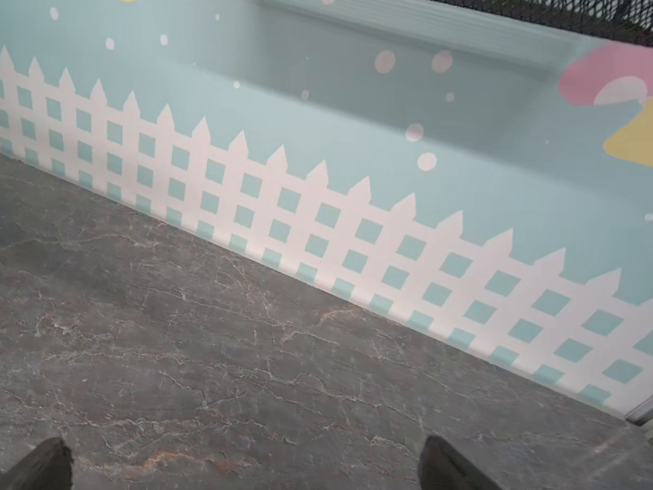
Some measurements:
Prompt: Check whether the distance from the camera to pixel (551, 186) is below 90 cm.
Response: yep

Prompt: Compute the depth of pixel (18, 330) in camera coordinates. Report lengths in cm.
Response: 30.3 cm

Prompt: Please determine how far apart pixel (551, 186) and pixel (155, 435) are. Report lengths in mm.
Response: 488 mm

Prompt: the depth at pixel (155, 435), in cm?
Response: 28.5 cm

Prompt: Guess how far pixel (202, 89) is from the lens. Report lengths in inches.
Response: 18.8 in

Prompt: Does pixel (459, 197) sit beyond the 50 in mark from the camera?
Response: nope

